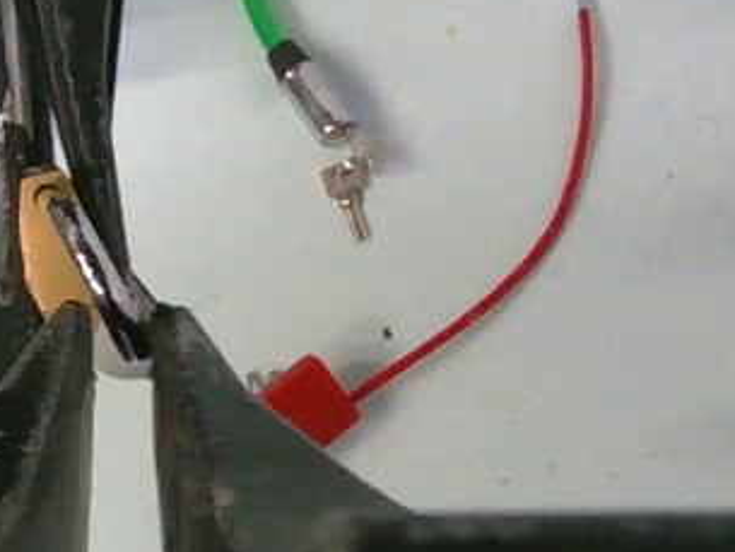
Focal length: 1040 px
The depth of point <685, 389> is 47.0 centimeters.
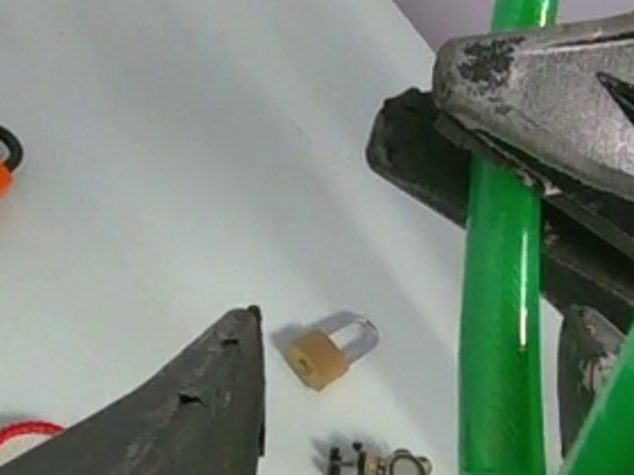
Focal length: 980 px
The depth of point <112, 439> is 9.6 centimeters.
